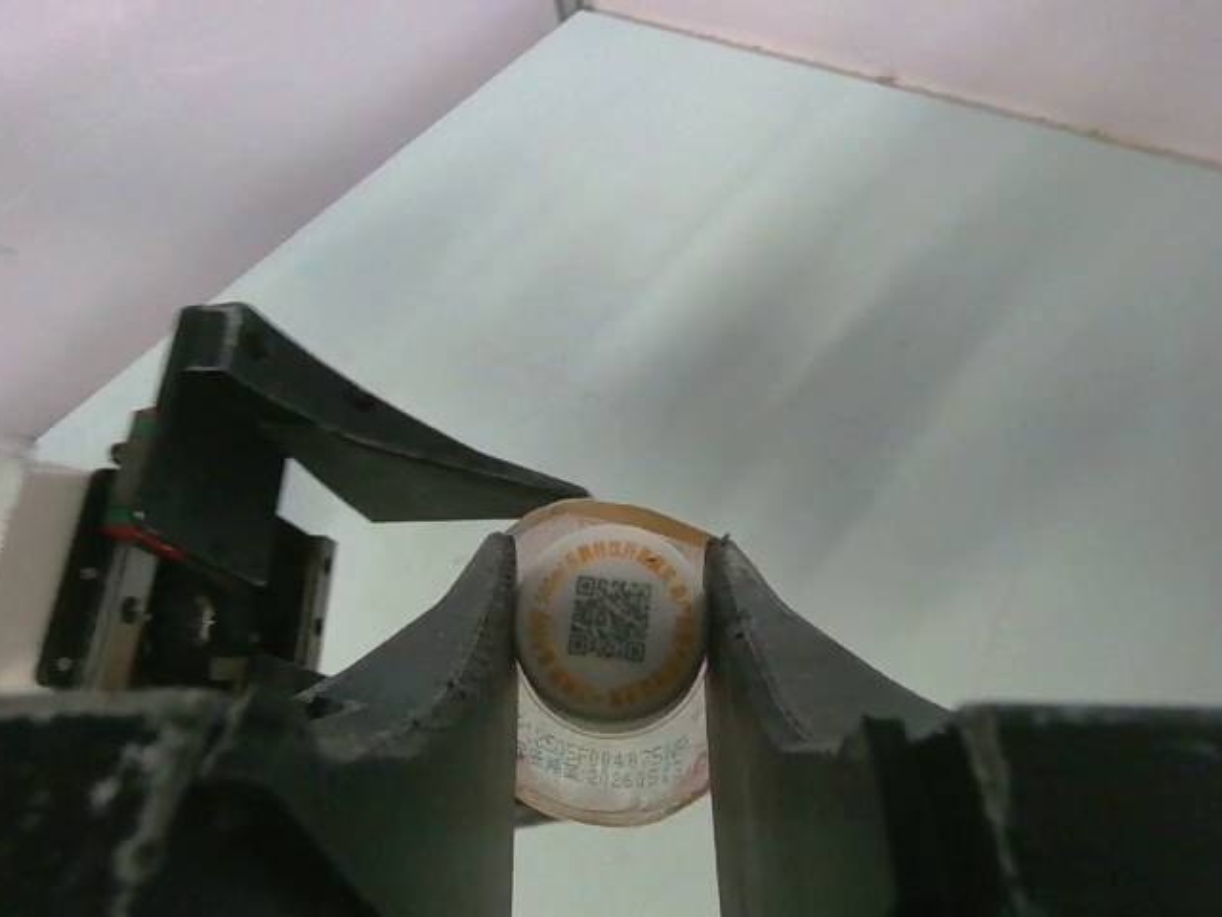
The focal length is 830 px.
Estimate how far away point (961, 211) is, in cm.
59.9
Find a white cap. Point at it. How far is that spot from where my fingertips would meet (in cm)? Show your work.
Where the fingertips would meet: pixel (617, 558), depth ~ 14.9 cm
White cap: pixel (611, 587), depth ~ 12.2 cm
Ahead = object depth - fingertip depth = 12.2 - 14.9 = -2.7 cm
Right of the fingertips ~ -0.1 cm
Down from the fingertips ~ 0.1 cm
Straight-line distance = sqrt(ahead**2 + right**2 + down**2) = sqrt((-2.7)**2 + (-0.1)**2 + 0.1**2) = 2.7 cm
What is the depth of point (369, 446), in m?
0.231
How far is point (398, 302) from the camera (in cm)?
66.5
